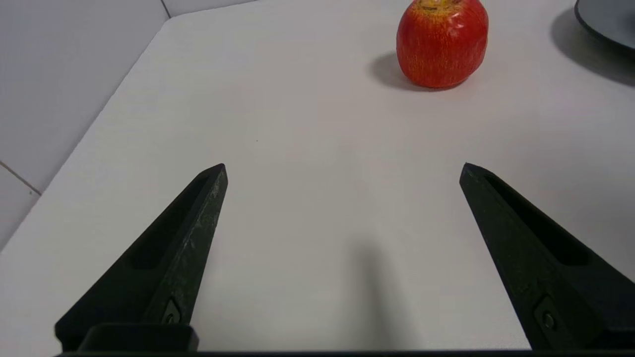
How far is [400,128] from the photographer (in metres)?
0.271

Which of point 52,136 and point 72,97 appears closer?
point 52,136

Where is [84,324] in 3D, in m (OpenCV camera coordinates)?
(-0.044, 0.029, 0.061)

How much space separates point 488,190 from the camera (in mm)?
102

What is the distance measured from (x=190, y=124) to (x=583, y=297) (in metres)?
0.326

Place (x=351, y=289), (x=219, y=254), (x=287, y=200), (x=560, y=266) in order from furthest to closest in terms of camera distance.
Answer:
(x=287, y=200), (x=219, y=254), (x=351, y=289), (x=560, y=266)

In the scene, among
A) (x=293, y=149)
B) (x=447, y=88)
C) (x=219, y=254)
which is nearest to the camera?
(x=219, y=254)

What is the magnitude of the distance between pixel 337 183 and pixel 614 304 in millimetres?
183

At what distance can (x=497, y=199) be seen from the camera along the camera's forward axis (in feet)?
0.319

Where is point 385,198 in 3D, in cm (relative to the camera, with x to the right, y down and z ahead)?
(5.0, 1.6, 22.5)

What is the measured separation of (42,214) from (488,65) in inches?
16.92

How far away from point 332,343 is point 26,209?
292 millimetres

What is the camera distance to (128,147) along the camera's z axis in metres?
0.316

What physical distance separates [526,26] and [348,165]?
0.915ft

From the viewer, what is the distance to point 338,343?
6.62 inches

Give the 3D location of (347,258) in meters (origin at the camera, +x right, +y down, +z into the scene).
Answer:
(0.021, 0.051, 0.200)

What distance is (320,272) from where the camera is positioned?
0.196m

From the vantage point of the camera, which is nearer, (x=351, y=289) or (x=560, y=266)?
(x=560, y=266)

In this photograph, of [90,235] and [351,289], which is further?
[90,235]

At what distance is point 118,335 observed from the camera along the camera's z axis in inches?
2.24

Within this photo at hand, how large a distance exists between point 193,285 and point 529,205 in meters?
0.099

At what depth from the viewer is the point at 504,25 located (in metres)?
0.359

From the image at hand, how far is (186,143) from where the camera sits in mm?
304
